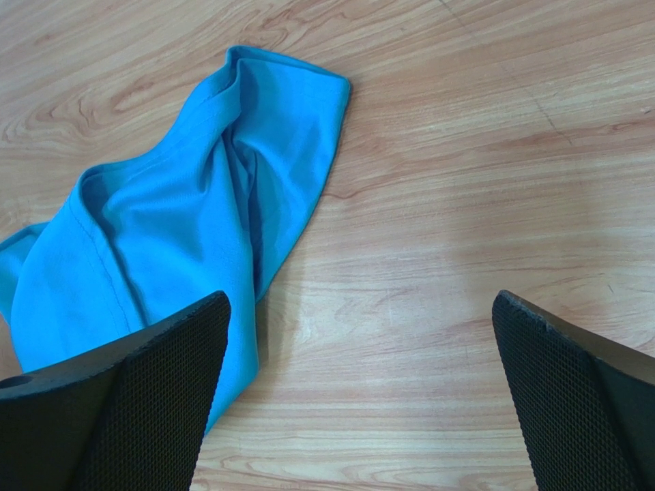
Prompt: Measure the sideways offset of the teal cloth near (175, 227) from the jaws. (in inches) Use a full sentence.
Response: Taken left-right from the claw, the teal cloth is located 5.3 in to the left.

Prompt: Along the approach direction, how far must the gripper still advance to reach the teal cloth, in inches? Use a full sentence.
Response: The forward distance from the fingertips along the gripper's pointing direction to the teal cloth is 4.9 in.

